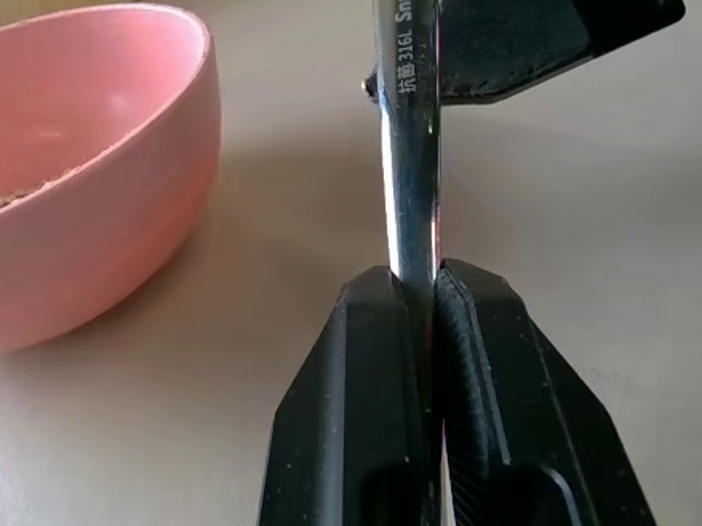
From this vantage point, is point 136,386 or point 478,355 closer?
point 478,355

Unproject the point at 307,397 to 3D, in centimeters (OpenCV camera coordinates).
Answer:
(-0.5, 1.4, 6.7)

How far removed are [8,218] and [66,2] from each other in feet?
0.930

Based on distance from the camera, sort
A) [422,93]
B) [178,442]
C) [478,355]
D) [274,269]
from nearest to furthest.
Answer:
[478,355]
[422,93]
[178,442]
[274,269]

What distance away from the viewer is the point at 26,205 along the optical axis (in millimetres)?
116

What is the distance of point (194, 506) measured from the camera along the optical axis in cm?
12.2

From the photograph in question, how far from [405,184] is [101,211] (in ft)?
0.228

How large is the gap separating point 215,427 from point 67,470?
0.034m

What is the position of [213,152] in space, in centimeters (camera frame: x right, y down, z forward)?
(-3.7, -2.9, 16.7)

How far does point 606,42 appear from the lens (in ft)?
0.434

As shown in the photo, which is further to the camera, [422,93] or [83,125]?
[83,125]

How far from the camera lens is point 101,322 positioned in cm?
17.0

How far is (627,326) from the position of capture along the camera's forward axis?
5.06 inches

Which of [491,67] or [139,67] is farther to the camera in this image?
[139,67]

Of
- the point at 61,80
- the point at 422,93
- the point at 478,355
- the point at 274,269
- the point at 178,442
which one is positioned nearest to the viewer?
the point at 478,355

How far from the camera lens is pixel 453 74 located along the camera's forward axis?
13.6cm

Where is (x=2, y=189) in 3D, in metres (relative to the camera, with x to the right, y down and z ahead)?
(-0.121, -0.026, 0.216)

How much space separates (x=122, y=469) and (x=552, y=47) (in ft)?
0.420

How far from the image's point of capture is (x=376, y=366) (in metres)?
0.067

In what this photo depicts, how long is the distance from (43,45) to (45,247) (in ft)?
0.372

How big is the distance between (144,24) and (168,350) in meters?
0.107

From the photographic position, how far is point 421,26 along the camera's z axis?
0.376ft

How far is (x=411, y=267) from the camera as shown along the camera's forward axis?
0.320 ft
